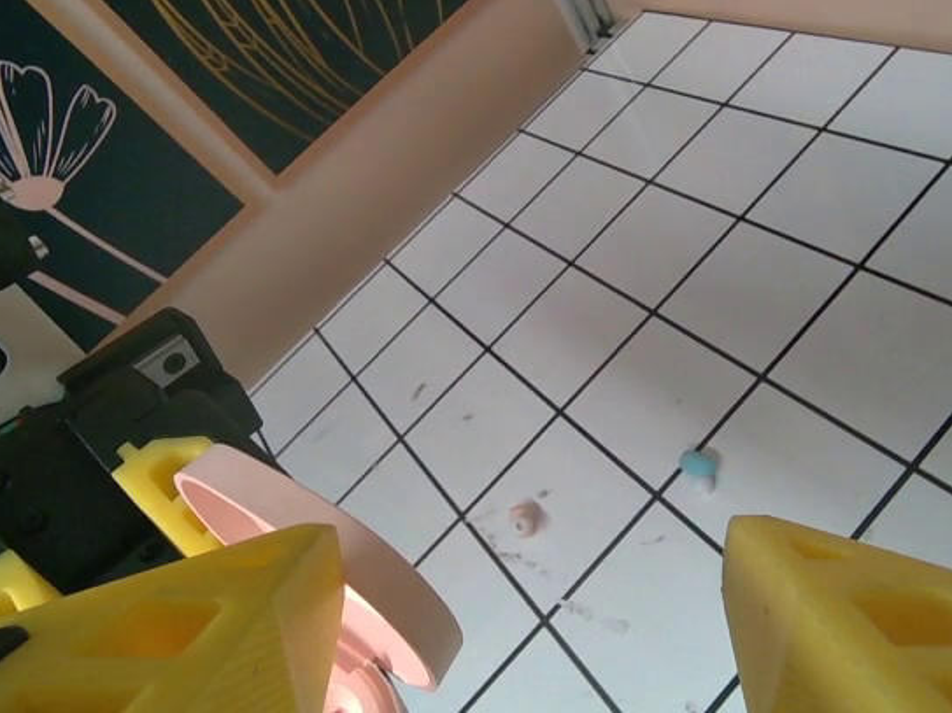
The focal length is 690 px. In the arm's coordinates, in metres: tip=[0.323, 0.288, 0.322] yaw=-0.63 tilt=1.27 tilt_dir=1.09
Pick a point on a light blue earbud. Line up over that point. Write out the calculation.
Light blue earbud: pixel (700, 470)
Where the gripper would land: below the image
Offset right in the image ≈ -0.030 m
Offset up in the image ≈ 0.174 m
Image right, in the arm's axes = (cos(yaw), sin(yaw)) = (cos(-0.63), sin(-0.63)) = (0.808, -0.589)
Image up, in the arm's axes = (-sin(yaw), cos(yaw)) = (0.589, 0.808)
Move = offset right × image right + offset up × image up = -0.030 × (0.808, -0.589) + 0.174 × (0.589, 0.808) = (0.078, 0.158) m
New position = tip + move = (0.323, 0.288) + (0.078, 0.158) = (0.401, 0.446) m
Distance to move = √(0.078² + 0.158²) = 0.176 m
Lined up already (within 0.02 m)? 0.176 ≥ 0.02, so no
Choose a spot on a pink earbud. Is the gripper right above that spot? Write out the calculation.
Pink earbud: pixel (523, 521)
Where the gripper would land: below the image
Offset right in the image ≈ -0.152 m
Offset up in the image ≈ 0.173 m
Image right, in the arm's axes = (cos(yaw), sin(yaw)) = (cos(-0.63), sin(-0.63)) = (0.808, -0.589)
Image up, in the arm's axes = (-sin(yaw), cos(yaw)) = (0.589, 0.808)
Move = offset right × image right + offset up × image up = -0.152 × (0.808, -0.589) + 0.173 × (0.589, 0.808) = (-0.021, 0.229) m
New position = tip + move = (0.323, 0.288) + (-0.021, 0.229) = (0.302, 0.517) m
Distance to move = √((-0.021)² + 0.229²) = 0.230 m
Lined up (within 0.02 m)? 0.230 ≥ 0.02, so no
